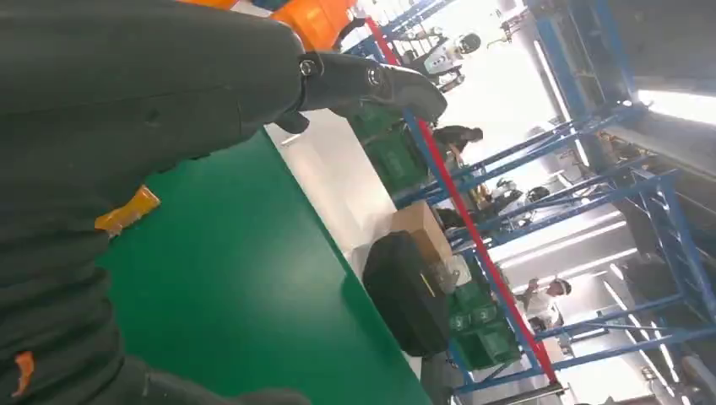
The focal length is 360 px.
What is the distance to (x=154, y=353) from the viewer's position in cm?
32.0

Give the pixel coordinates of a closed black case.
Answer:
(409,291)
